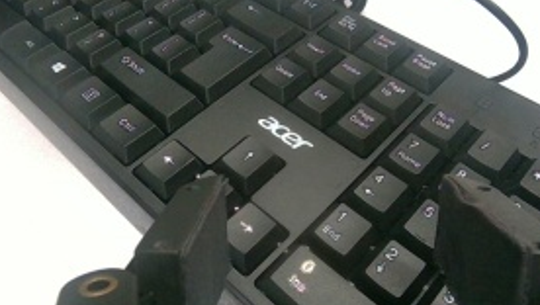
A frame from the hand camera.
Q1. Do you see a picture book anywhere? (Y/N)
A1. N

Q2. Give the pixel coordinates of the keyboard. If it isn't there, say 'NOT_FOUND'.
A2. (282, 133)

